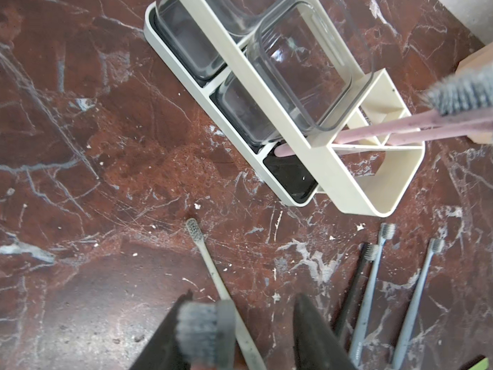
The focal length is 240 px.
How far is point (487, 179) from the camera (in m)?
0.460
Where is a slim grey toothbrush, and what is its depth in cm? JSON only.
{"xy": [436, 242], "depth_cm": 36.2}
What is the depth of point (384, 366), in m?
0.319
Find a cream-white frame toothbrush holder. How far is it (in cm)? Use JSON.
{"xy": [380, 107], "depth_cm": 19.2}
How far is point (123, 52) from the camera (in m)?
0.208
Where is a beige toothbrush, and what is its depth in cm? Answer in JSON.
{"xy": [250, 353], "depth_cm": 23.3}
